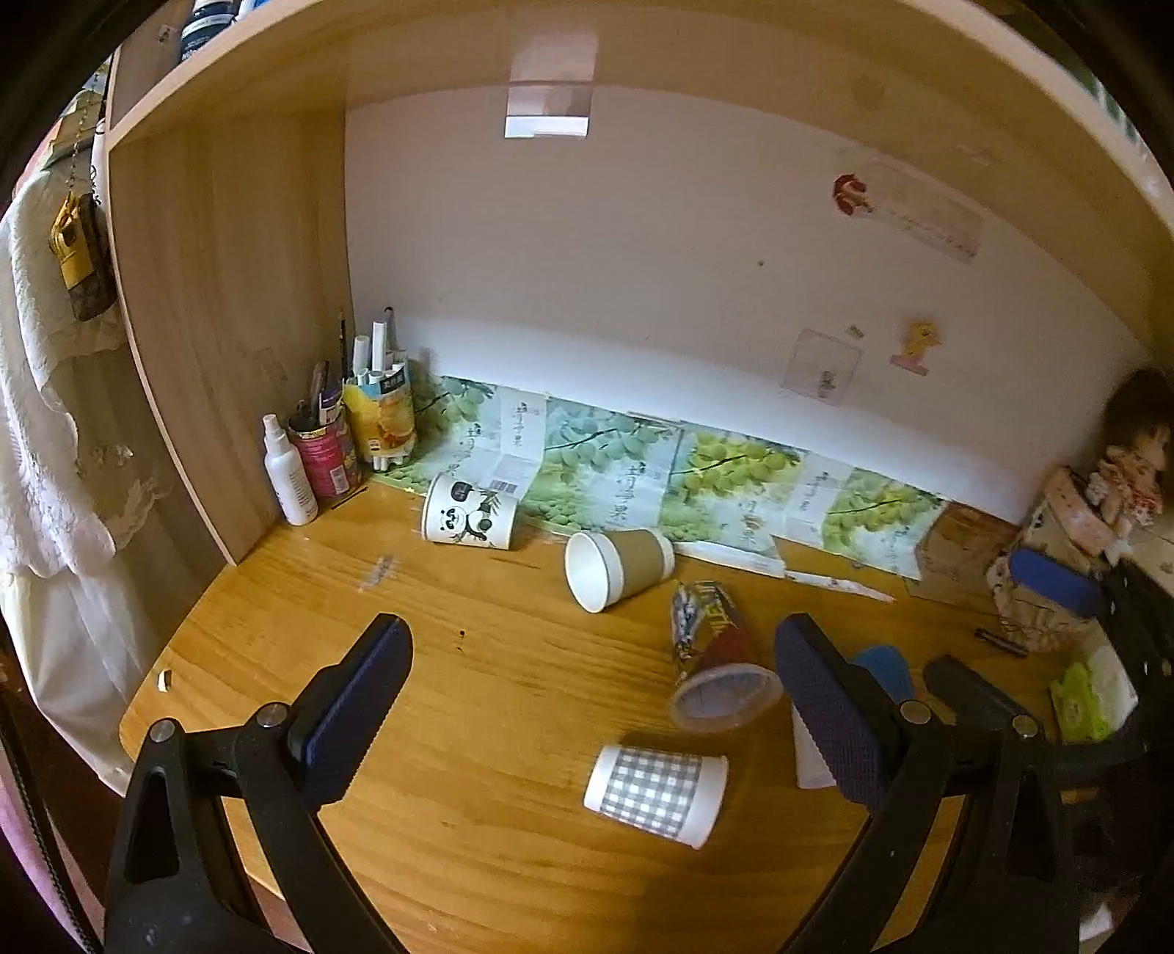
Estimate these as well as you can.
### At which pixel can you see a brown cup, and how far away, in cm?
(616, 567), 37.6cm

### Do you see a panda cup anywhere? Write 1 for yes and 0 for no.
1

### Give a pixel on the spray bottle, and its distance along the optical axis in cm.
(288, 473), 39.8cm

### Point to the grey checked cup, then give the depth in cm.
(656, 792), 23.4cm

